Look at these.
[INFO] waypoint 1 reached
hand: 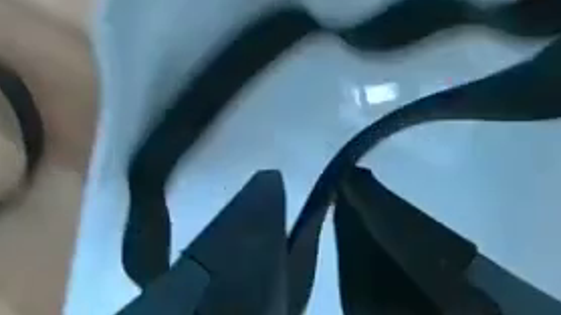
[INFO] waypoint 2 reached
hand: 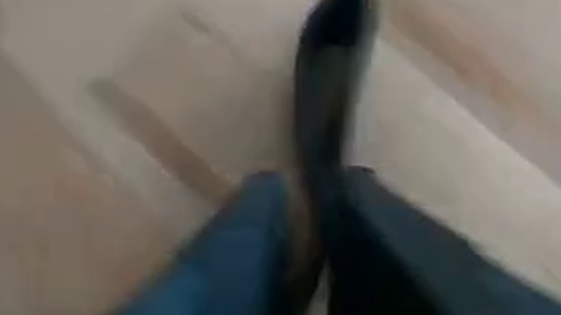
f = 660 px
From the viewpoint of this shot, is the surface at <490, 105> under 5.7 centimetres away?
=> No
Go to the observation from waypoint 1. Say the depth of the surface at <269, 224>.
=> 8.3 centimetres
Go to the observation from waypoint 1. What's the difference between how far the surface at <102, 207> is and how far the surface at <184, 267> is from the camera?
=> 13.7 centimetres
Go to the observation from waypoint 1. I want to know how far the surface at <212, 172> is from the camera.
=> 20.5 centimetres
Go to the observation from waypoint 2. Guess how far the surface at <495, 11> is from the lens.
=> 13.3 centimetres
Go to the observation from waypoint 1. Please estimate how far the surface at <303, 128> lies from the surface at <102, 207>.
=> 6.8 centimetres
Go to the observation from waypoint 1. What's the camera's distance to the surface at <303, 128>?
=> 20.3 centimetres
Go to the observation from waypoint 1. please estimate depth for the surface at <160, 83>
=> 19.8 centimetres
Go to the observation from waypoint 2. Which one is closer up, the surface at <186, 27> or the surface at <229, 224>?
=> The surface at <229, 224>
